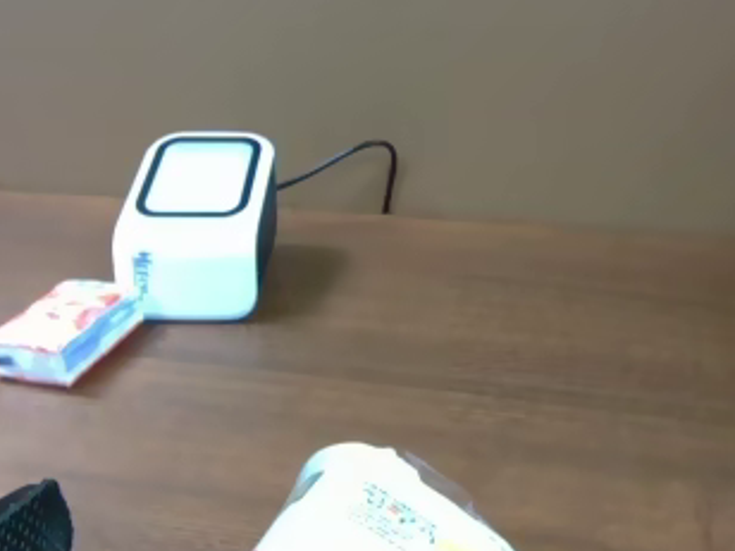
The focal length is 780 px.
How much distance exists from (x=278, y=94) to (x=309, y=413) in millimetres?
304

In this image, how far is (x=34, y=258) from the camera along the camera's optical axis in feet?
1.966

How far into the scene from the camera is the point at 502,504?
357 millimetres

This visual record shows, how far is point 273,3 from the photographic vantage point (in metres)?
0.593

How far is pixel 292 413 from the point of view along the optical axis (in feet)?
1.389

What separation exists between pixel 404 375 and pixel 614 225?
26.6cm

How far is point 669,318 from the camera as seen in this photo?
19.38 inches

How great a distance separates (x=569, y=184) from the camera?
1.998 feet

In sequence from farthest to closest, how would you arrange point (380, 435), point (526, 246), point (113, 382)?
point (526, 246) → point (113, 382) → point (380, 435)

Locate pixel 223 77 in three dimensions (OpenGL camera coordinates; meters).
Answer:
(-0.115, 0.160, -0.631)

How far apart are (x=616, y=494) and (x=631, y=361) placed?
0.377 ft

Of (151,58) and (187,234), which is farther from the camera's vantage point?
(151,58)

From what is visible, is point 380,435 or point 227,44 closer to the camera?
point 380,435

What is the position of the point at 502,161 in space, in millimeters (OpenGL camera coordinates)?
(109, 92, -613)

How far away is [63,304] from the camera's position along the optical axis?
481mm

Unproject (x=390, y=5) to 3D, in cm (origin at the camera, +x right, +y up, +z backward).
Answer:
(1.8, 20.3, -57.4)

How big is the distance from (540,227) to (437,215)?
86 mm

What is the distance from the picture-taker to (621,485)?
1.193ft

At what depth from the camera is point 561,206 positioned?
0.620 meters

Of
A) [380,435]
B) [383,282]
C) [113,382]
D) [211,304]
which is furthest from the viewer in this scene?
[383,282]

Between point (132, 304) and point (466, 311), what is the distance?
0.212 metres

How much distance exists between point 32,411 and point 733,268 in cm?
47.2

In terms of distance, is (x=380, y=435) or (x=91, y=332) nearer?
(x=380, y=435)
